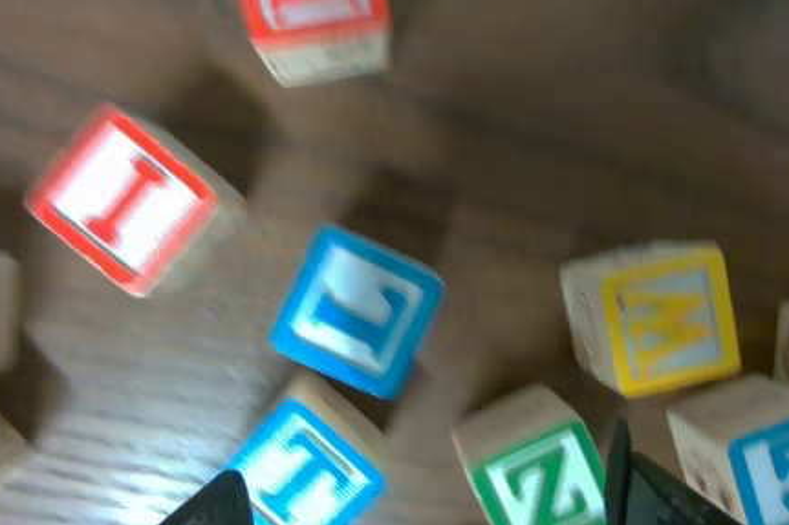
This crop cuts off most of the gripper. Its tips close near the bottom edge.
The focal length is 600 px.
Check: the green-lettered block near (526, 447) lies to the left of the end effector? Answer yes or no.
No
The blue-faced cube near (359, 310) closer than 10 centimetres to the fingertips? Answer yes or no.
Yes
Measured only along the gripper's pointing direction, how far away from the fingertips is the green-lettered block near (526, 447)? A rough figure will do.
0.04 metres
